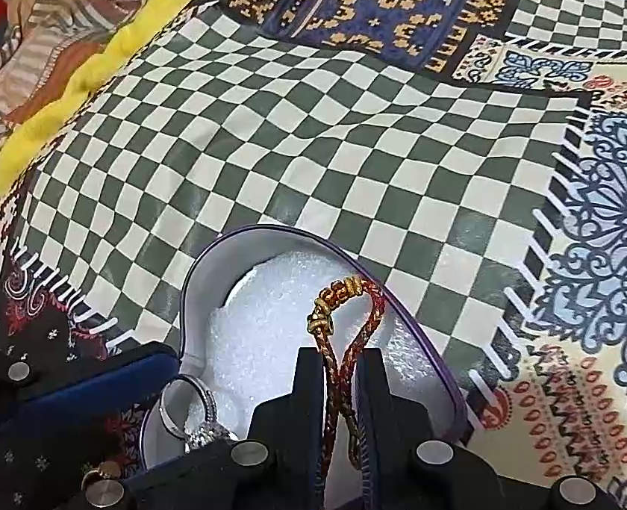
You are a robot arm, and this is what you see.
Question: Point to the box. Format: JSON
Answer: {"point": [271, 235]}

